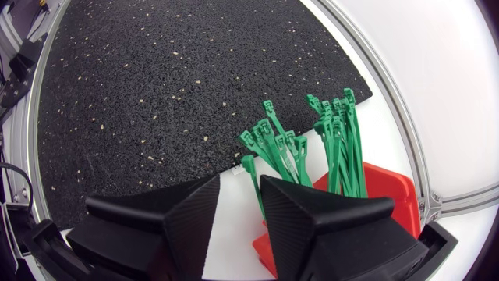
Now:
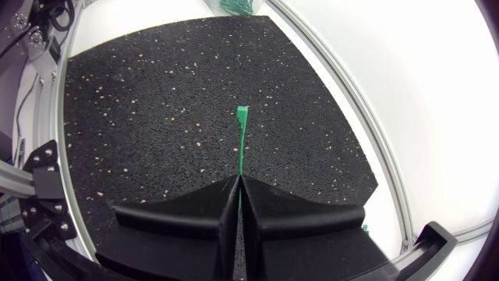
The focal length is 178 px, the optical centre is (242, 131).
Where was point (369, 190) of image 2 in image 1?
[359, 93]
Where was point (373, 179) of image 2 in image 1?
[364, 84]
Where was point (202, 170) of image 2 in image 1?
[142, 28]
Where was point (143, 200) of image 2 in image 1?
[88, 55]
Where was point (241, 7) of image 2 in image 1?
out of view
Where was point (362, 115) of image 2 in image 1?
[344, 28]
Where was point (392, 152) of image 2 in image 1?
[389, 70]
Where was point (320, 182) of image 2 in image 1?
[277, 52]
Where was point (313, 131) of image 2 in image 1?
[272, 15]
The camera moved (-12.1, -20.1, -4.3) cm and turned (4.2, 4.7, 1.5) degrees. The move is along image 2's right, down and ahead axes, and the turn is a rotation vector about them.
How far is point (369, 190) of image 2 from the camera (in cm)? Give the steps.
Same point in image 1: (359, 93)
Lens distortion: too large to triangulate
Estimated depth ≈ 33.8 cm
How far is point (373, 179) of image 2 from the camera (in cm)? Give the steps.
Same point in image 1: (364, 84)
Lens distortion: too large to triangulate
Estimated depth ≈ 35.6 cm
